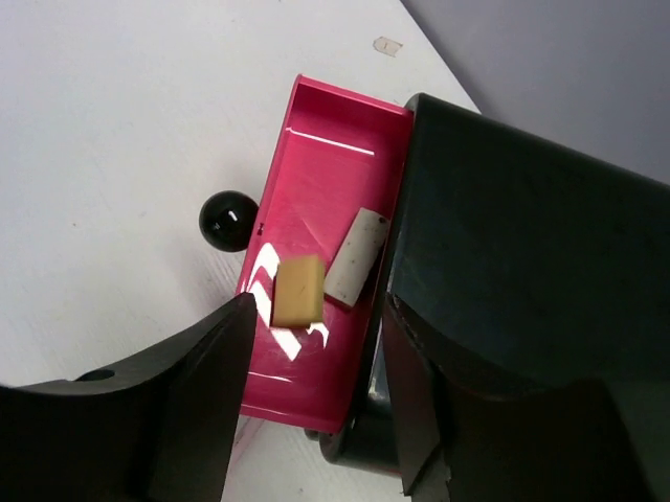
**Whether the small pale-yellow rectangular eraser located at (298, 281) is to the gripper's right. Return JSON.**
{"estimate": false}

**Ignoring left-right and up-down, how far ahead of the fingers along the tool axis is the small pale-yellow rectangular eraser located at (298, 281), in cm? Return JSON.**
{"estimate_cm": 3.7}

